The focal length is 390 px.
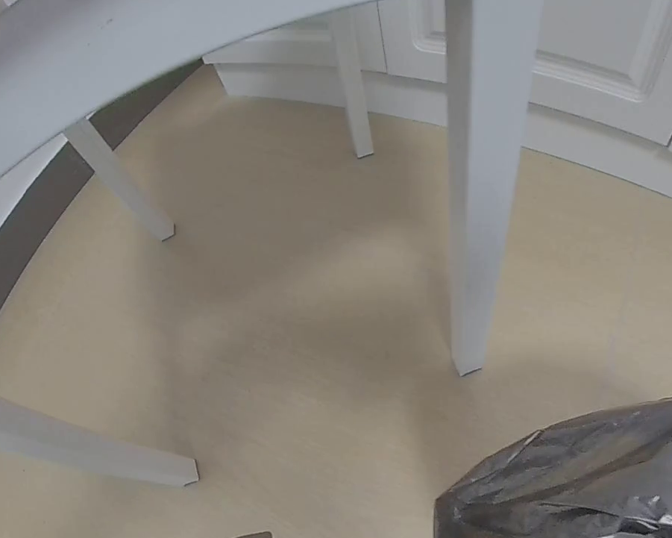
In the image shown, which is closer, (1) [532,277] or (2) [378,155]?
(1) [532,277]

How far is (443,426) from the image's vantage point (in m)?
0.35

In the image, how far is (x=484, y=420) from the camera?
343mm

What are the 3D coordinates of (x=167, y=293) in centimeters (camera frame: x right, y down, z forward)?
(-24.2, 2.8, 55.7)

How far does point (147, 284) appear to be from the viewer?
1.905 ft

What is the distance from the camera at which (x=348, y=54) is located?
465 millimetres

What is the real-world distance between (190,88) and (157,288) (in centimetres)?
56.8

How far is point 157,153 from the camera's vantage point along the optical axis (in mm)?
778

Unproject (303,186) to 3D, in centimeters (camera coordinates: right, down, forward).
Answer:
(-5.0, -12.4, 59.9)

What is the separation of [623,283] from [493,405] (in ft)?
0.74

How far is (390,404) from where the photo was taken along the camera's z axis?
382 millimetres

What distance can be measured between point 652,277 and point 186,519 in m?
0.62

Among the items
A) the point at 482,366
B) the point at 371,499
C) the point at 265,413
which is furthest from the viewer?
the point at 265,413

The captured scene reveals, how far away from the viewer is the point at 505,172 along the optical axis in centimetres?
16.3

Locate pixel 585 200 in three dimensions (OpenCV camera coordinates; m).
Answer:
(0.329, -0.109, 0.459)

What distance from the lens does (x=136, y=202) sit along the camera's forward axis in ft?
1.82

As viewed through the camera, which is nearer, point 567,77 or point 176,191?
point 567,77

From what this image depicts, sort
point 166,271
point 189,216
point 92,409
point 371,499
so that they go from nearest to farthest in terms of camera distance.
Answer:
point 371,499 < point 92,409 < point 166,271 < point 189,216

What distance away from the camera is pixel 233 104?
2.622 feet

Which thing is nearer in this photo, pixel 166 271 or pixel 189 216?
pixel 166 271

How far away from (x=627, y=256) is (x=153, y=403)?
627 millimetres

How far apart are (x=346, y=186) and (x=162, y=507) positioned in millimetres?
476

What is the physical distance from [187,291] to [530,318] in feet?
1.48
